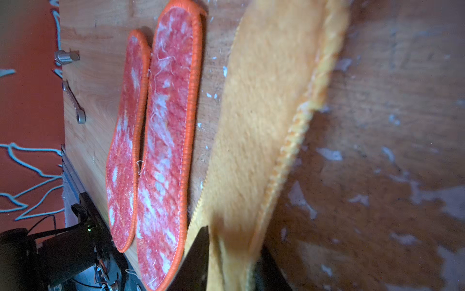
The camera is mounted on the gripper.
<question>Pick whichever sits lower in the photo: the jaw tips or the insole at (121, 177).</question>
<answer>the jaw tips</answer>
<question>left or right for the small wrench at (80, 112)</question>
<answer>left</answer>
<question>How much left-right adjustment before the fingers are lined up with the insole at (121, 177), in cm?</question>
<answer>12.3 cm left</answer>
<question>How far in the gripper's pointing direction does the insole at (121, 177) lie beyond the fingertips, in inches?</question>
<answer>about 3.4 in</answer>
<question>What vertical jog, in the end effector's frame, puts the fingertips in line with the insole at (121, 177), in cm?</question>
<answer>3.0 cm down</answer>
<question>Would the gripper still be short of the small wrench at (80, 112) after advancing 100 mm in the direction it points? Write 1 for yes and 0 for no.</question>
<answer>1</answer>
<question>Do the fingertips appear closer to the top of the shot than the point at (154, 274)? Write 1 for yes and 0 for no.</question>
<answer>1</answer>
